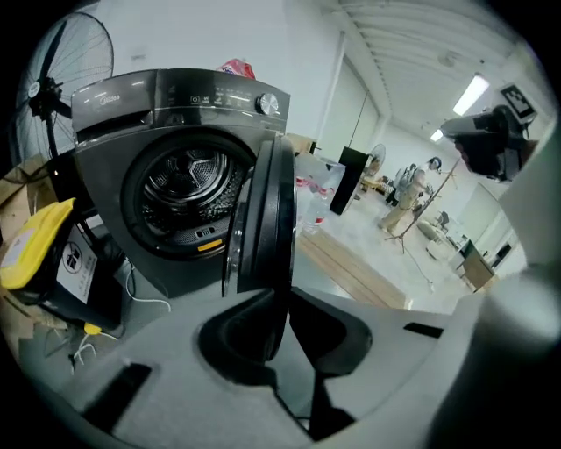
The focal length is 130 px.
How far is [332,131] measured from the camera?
2038 millimetres

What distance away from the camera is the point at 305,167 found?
4.999 ft

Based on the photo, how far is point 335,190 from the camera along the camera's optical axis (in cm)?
177.5

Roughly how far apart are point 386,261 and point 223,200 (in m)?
2.031

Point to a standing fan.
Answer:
(66, 62)

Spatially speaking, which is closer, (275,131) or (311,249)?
(275,131)

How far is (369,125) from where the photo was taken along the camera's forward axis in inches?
119.80

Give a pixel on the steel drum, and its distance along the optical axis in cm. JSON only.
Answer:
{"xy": [183, 183], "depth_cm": 35.0}

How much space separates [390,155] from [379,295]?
214.31 inches

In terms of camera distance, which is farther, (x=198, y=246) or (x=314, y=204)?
(x=314, y=204)

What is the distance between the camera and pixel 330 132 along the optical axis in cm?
201.9

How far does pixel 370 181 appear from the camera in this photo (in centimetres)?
342.2

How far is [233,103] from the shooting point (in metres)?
0.255

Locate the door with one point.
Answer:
(267,210)

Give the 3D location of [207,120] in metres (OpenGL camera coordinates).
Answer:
(-0.174, 0.244, -0.243)

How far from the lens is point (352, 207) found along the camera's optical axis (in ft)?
8.521

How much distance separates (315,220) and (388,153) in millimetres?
5243

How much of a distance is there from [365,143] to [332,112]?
2.712 metres

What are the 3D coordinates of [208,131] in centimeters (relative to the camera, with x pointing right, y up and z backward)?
(-17.7, 22.6, -26.1)

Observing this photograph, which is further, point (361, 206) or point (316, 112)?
point (361, 206)
